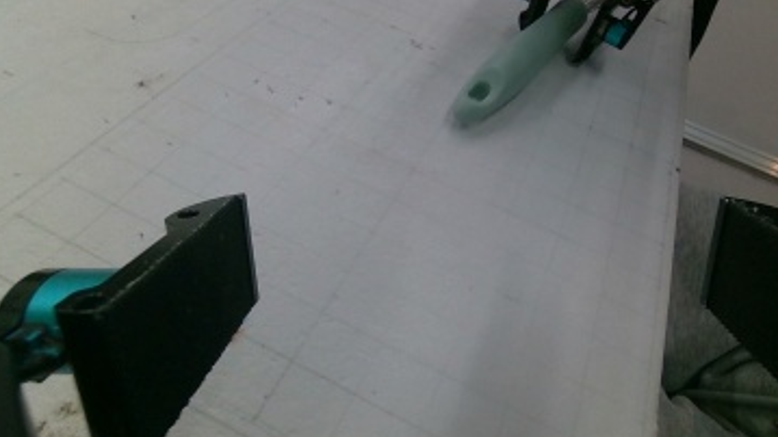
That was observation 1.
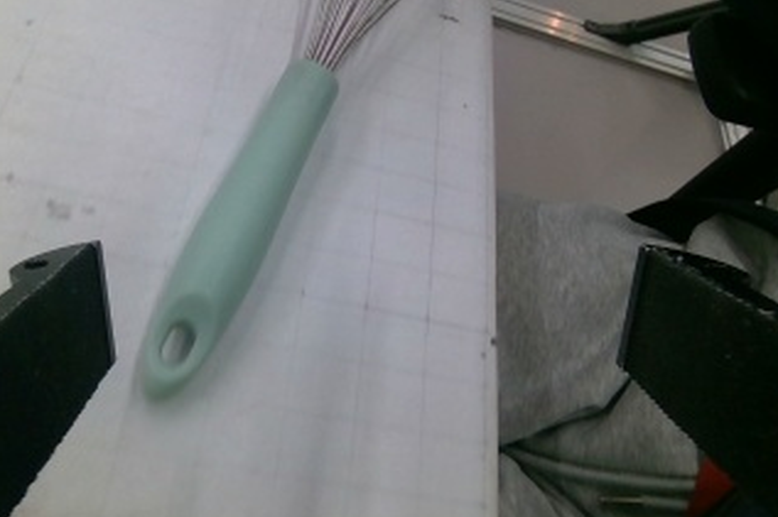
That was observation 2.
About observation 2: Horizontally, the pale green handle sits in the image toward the left.
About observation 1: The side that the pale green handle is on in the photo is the right.
